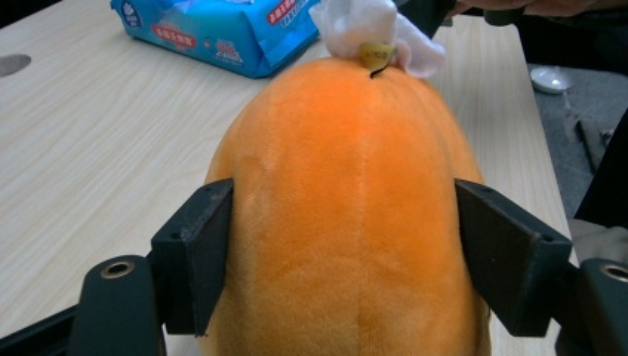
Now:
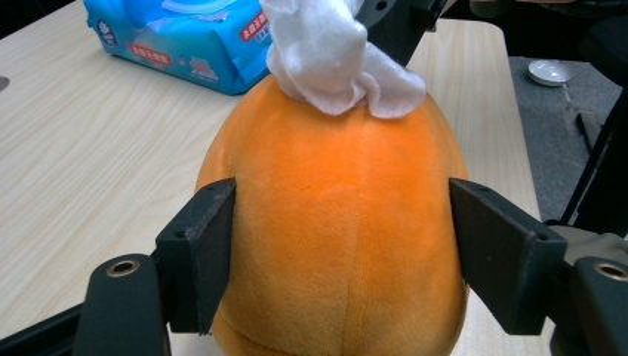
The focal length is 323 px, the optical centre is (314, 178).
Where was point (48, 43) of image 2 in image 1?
[68, 25]
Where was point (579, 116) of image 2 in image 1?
[579, 123]
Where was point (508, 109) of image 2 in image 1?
[526, 99]
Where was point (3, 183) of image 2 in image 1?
[31, 153]
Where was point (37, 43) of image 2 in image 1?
[57, 25]
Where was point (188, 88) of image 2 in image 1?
[211, 70]
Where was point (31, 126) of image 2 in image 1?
[56, 102]
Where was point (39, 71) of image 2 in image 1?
[60, 51]
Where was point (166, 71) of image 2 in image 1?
[189, 55]
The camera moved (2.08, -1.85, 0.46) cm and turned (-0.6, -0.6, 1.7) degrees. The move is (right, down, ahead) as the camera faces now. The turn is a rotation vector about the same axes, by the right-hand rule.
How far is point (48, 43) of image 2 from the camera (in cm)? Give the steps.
Match in image 1: (68, 25)
Lens distortion: small
Corrected for the turn = (68, 25) rotated by (0.6, 0.6, -1.7) degrees = (68, 29)
Parallax in x = 68 - 48 = 20 px
Pixels from centre = 68 - 314 = -246 px
Depth = (focal length * move right - pixels from centre * move ahead) / parallax = (323 * 2.08 - (-246) * 0.46) / 20 = (671.84 - (-113.16)) / 20 = 785 / 20 = 39.2 cm
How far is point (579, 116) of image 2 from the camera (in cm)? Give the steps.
Match in image 1: (579, 123)
Lens distortion: small
Corrected for the turn = (579, 123) rotated by (0.6, 0.6, -1.7) degrees = (583, 111)
Parallax in y = 111 - 116 = -5 px, too small to triangulate
Depth by eye ~ 119.7 cm
